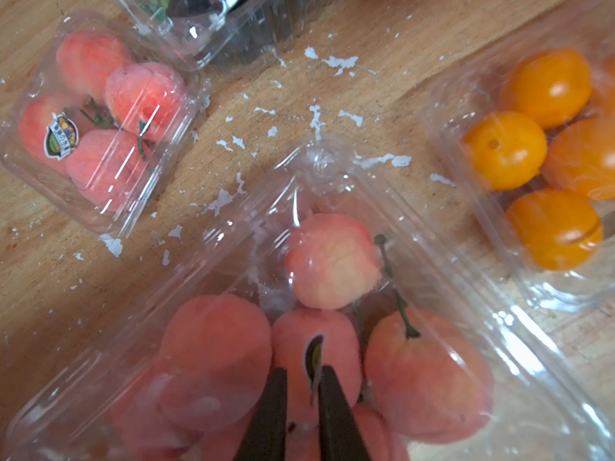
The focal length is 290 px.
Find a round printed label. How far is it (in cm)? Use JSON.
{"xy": [59, 136], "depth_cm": 15.9}
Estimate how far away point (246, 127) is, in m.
0.178
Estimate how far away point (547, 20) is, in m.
0.157
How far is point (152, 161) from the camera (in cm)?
16.4
